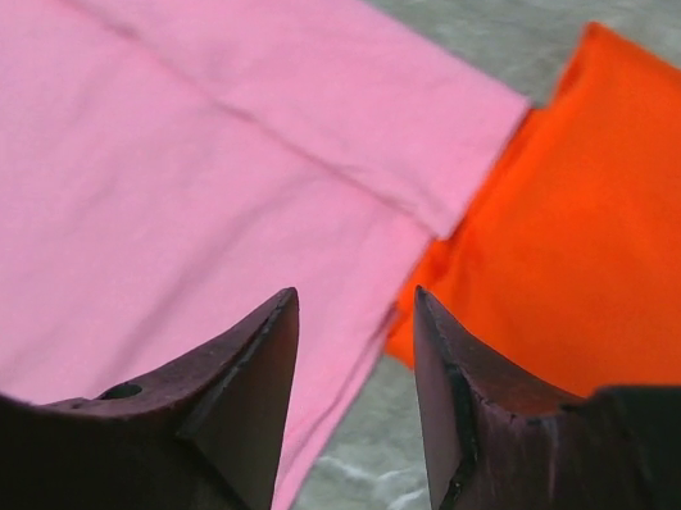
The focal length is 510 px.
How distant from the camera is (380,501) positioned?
0.27m

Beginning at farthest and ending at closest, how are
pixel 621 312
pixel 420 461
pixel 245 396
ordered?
1. pixel 420 461
2. pixel 621 312
3. pixel 245 396

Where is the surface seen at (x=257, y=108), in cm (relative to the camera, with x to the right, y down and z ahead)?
(-4.4, -7.9, 27.1)

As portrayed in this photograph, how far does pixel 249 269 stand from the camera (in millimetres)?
274

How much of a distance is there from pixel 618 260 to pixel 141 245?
245mm

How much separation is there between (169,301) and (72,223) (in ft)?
0.22

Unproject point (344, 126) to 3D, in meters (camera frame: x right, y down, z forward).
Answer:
(0.002, -0.069, 0.268)

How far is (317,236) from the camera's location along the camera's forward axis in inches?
10.67

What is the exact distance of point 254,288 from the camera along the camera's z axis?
274 millimetres

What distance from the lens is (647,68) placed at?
23.3 centimetres

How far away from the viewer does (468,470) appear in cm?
6.4

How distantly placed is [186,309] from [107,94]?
124 mm

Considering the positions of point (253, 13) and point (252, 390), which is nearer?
point (252, 390)

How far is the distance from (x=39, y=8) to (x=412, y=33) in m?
0.20

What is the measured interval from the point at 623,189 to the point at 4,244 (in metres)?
0.32

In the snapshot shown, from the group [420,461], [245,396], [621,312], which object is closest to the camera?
[245,396]

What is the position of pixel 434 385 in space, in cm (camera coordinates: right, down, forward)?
(1.8, 2.5, 9.9)

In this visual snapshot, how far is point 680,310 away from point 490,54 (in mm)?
163

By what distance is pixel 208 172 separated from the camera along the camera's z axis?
0.900 feet

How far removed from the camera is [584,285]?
0.24 meters

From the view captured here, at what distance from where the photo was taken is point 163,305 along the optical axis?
0.28 meters

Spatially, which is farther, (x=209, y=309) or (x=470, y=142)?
(x=209, y=309)

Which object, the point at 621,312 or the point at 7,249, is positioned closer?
the point at 621,312
